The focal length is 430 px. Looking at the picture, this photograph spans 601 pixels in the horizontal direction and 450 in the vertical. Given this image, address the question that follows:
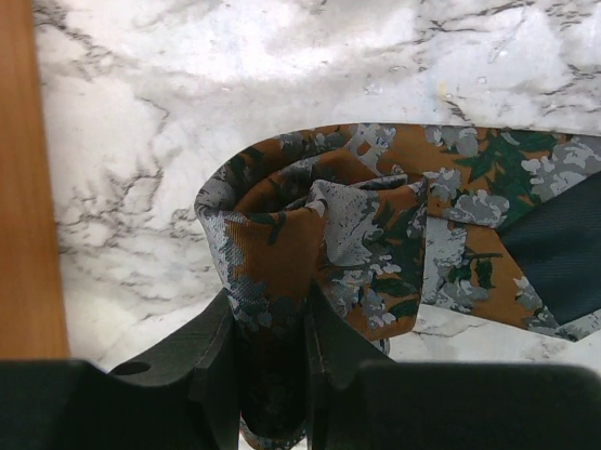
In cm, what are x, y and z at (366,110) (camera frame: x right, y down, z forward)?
(2.6, -4.4, 16.6)

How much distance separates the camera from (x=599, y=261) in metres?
0.15

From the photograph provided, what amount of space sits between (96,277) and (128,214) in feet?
0.15

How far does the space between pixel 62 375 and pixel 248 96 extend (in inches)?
6.23

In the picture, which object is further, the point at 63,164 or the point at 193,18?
the point at 63,164

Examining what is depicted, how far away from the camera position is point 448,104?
158 mm

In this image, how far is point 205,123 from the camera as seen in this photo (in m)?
0.18

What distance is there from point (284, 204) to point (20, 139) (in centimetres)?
14.7

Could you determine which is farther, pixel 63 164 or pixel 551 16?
pixel 63 164

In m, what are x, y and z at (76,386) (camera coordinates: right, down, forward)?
(-0.017, 0.012, 0.032)

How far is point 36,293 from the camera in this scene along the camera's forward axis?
22.1cm

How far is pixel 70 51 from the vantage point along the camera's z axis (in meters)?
0.19

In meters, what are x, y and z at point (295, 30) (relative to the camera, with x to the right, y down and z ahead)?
(-0.002, -0.074, 0.164)

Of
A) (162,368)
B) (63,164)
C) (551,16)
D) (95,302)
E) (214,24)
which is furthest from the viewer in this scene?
(95,302)

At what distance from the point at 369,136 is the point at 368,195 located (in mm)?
36

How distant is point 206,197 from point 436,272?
0.331 feet

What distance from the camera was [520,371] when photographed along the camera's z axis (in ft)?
0.11

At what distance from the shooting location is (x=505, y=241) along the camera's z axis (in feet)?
0.53

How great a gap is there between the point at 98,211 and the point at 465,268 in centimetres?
17.7

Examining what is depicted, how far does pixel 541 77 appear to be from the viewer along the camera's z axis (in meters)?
0.15

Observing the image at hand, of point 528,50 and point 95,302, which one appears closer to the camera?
point 528,50

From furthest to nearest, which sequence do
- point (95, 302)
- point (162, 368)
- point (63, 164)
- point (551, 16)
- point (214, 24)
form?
point (95, 302) > point (63, 164) > point (214, 24) > point (551, 16) > point (162, 368)

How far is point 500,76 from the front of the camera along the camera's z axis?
15.0cm
